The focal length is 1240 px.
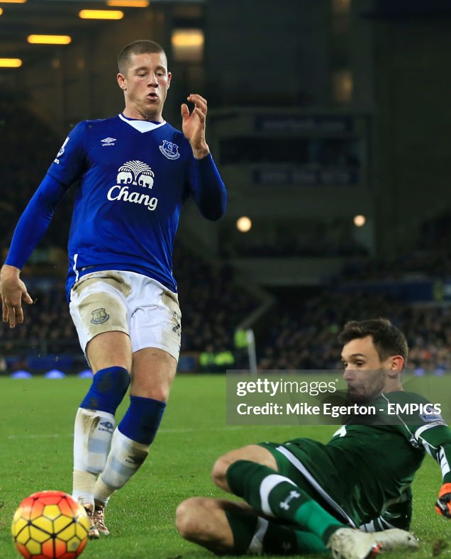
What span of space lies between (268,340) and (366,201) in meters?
7.83

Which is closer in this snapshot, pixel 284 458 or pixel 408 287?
pixel 284 458

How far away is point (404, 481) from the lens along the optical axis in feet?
17.8

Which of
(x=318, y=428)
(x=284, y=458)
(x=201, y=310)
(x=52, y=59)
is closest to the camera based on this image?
(x=284, y=458)

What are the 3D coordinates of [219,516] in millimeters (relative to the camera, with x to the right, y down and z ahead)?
(-25, 984, 5147)

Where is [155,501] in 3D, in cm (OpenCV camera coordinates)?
(-43, 138, 772)

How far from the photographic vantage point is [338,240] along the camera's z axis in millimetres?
48247

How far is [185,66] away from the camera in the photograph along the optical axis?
4695cm

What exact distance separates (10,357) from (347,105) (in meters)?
19.8

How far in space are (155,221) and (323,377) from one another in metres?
3.67

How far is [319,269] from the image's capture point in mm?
47281

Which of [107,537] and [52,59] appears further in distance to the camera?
[52,59]

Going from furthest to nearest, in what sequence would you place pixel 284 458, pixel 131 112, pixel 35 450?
1. pixel 35 450
2. pixel 131 112
3. pixel 284 458

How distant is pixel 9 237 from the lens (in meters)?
40.8

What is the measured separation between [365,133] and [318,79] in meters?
2.81

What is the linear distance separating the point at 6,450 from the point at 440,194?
39.3 metres

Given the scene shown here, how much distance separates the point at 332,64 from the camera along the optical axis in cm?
4838

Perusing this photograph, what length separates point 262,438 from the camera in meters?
13.8

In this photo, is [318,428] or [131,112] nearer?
[131,112]

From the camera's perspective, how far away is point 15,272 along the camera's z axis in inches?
237

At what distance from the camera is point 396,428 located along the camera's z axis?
536cm

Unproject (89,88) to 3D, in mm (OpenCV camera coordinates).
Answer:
(-5190, -7304, 47353)

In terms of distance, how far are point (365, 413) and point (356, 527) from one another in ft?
1.61
